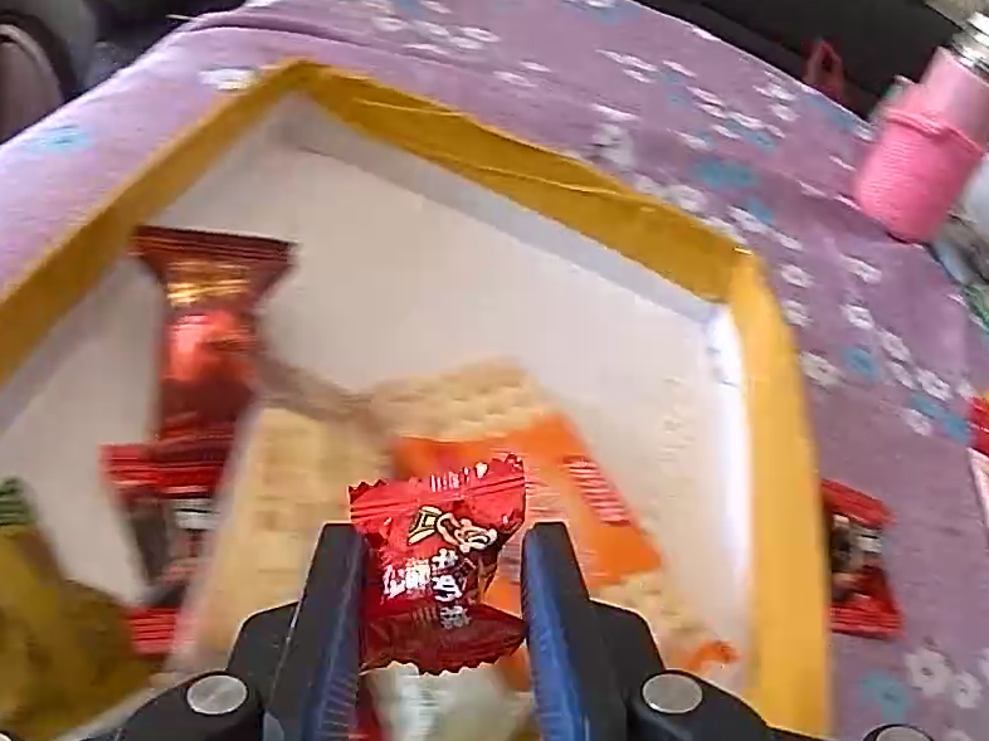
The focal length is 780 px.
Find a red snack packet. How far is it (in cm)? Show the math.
Pixel: (433, 534)
Edge pixels: (436, 474), (451, 671)
Apparent size = sqrt((451 - 436)^2 + (671 - 474)^2) = 198 px
Actual size ≈ 3.3 cm
Depth = focal length * actual size / apparent size = 780 * 3.3 / 198 = 13.0 cm
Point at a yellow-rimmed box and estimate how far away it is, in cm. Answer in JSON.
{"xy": [448, 239], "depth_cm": 32.2}
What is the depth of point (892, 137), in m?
0.51
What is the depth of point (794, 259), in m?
0.42
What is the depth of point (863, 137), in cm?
66.0
